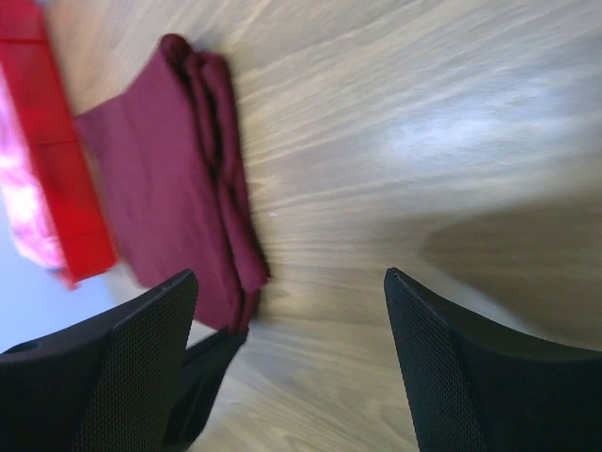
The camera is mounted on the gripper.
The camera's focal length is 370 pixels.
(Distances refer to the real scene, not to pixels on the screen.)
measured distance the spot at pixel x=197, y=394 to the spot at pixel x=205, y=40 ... 22.9 centimeters.
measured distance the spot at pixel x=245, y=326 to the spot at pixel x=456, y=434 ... 20.2 centimeters.
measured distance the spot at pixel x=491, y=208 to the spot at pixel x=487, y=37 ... 5.6 centimeters.
